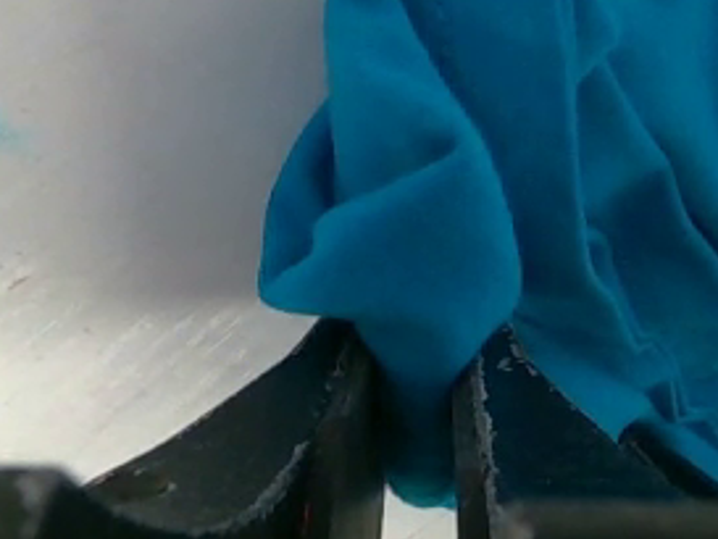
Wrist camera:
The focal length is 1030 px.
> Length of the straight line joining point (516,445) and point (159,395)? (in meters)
0.081
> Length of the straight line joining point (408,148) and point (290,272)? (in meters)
0.023
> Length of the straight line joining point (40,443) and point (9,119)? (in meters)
0.054
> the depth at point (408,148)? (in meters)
0.117
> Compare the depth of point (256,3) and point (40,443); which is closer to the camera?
point (256,3)
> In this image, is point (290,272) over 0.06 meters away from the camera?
Yes.
